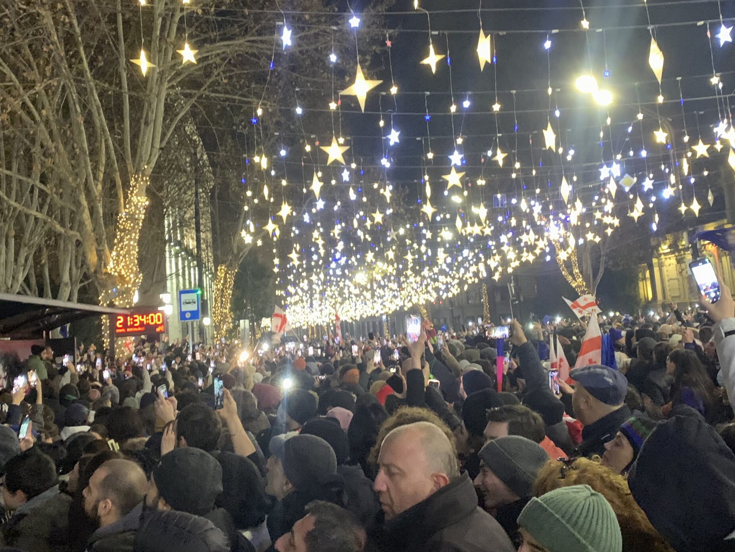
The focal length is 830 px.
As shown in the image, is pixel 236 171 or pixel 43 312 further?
pixel 236 171

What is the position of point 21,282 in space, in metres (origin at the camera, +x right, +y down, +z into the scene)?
(-10.66, 0.20, 25.15)

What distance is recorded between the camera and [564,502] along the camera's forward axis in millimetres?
2671

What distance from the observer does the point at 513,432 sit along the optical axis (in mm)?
5104

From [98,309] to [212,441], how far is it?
12.4 meters

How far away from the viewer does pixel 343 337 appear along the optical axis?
75.3 m

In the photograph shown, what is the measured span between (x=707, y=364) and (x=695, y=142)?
41.0 m

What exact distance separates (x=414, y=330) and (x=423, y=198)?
170 ft

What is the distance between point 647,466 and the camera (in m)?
3.24

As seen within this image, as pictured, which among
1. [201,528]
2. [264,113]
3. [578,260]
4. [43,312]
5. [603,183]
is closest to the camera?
[201,528]

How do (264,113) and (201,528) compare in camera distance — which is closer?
(201,528)

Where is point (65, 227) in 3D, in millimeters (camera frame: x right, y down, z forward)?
(-8190, -1301, 22087)

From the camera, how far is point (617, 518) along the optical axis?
3.09 m

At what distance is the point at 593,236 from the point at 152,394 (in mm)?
42217

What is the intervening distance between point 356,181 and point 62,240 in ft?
77.7

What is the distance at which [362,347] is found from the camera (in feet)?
87.6

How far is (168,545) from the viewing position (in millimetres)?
3018

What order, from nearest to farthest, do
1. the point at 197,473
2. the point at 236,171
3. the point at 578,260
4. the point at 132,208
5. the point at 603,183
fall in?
the point at 197,473 < the point at 132,208 < the point at 236,171 < the point at 603,183 < the point at 578,260

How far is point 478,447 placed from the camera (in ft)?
19.2

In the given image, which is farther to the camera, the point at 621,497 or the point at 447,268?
the point at 447,268

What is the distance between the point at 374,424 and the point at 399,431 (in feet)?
9.59

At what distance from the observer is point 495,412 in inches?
206

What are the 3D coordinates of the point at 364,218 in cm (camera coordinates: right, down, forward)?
(-18, -323, 4638)
